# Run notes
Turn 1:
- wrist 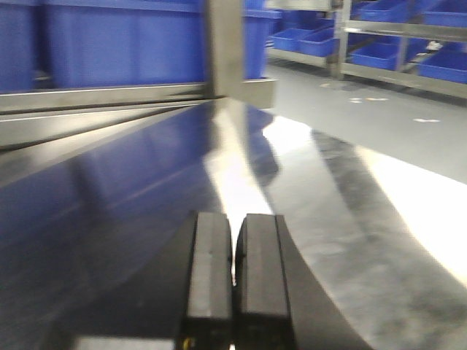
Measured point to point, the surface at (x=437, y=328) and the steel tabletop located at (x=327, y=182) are 19.1 cm apart.
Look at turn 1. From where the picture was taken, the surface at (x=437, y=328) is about 23.1 cm away.
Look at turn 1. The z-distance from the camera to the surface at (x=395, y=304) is 24.8 cm.
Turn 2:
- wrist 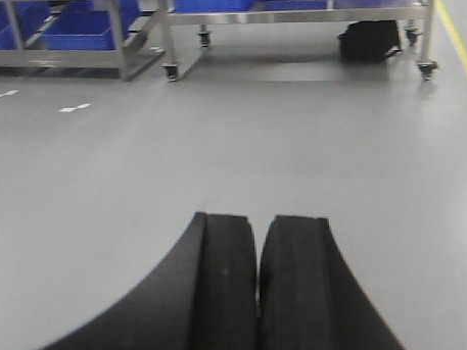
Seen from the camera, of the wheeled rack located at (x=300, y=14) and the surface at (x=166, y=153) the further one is the wheeled rack located at (x=300, y=14).
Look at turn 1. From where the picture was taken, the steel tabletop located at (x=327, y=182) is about 40.3 cm away.
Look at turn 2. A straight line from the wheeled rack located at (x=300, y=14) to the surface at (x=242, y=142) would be 93.3 cm long.
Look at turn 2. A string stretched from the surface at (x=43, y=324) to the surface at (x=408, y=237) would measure 105.8 cm.
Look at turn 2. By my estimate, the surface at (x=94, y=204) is 186.6 cm from the camera.
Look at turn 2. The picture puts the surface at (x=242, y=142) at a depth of 218.7 cm.
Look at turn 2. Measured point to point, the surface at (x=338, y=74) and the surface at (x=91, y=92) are 141.2 cm apart.
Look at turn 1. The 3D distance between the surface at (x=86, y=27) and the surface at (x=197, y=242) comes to 60.4 cm.
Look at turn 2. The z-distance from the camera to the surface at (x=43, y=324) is 138.4 cm.
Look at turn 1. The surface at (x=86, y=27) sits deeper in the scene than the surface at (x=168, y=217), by 25.6 cm.
